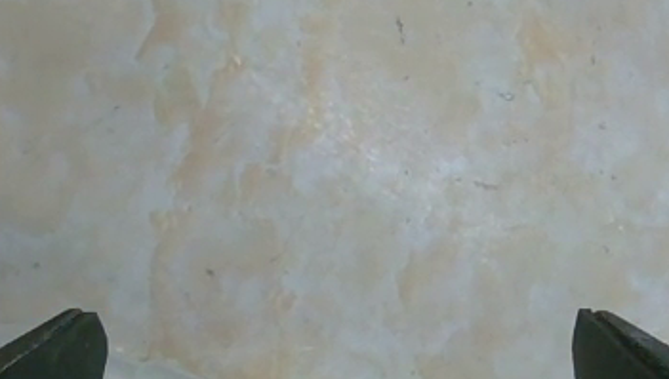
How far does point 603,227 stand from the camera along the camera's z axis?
1.122 ft

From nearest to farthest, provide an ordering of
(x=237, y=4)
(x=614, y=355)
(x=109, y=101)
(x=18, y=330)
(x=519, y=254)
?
(x=614, y=355), (x=18, y=330), (x=109, y=101), (x=237, y=4), (x=519, y=254)

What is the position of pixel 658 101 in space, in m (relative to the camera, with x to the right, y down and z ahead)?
(0.142, -0.038, 0.362)

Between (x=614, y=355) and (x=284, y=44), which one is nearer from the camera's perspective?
(x=614, y=355)

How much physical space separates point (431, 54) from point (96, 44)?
0.128 metres

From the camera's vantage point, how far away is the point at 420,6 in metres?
0.330

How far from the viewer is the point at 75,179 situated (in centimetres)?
27.6

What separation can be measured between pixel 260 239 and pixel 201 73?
6.3 cm

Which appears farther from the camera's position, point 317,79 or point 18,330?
point 317,79

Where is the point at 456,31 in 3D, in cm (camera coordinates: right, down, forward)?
(4.9, -6.3, 33.4)

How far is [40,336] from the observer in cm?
12.8

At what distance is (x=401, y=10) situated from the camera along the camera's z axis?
0.327 metres

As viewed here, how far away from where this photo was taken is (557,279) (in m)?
0.331

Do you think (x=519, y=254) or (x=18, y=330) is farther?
(x=519, y=254)

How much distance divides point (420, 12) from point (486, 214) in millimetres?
84

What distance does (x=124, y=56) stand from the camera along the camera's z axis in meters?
0.288

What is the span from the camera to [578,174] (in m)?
0.342

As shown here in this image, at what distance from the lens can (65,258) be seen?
0.889 feet

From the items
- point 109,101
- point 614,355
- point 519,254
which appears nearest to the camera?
point 614,355

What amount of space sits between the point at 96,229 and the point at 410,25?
0.473ft

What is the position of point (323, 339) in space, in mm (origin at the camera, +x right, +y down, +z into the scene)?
(-4, 54, 295)

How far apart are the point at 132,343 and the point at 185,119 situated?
0.263 feet

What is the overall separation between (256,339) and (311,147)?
73 mm
